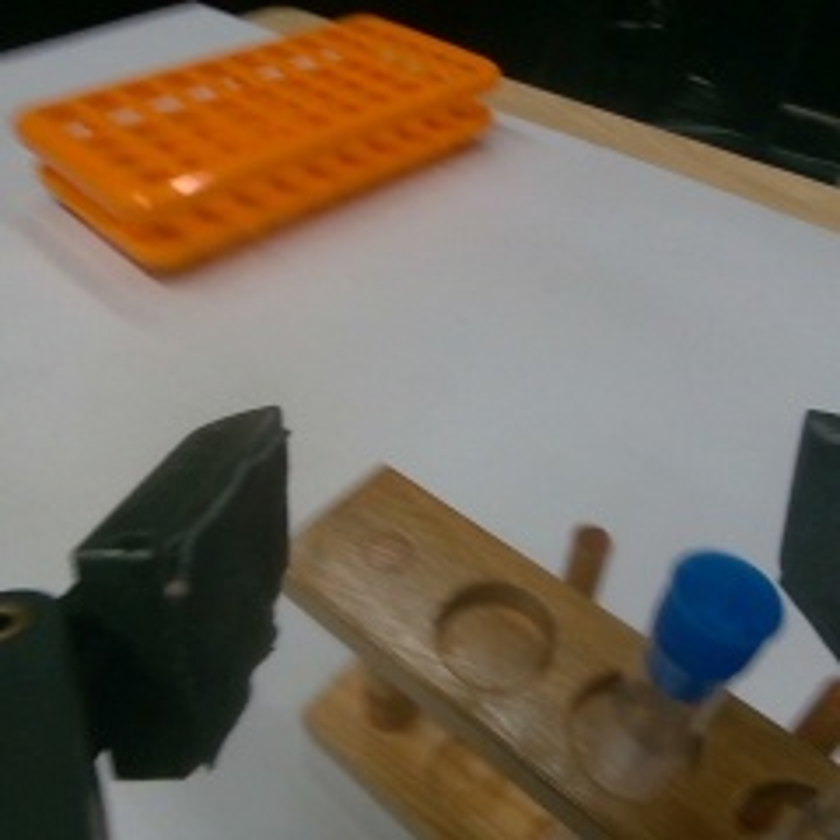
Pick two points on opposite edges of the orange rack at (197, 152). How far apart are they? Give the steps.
Real span ≈ 24.8 cm
Edge pixels: (62, 200), (499, 75)
Span in the image = √((499 − 62)² + (200 − 75)²) = 455 px
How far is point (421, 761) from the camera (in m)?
0.19
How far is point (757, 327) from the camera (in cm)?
35.6
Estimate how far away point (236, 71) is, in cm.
42.4
